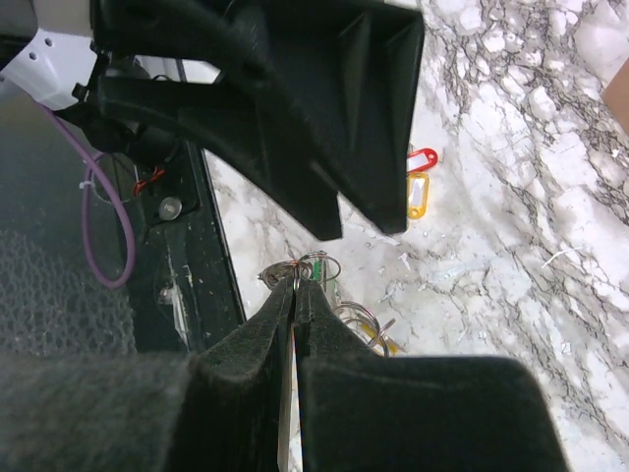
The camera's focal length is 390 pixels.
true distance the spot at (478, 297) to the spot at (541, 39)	291 millimeters
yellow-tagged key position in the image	(418, 194)
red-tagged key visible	yes
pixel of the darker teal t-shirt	no darker teal t-shirt visible
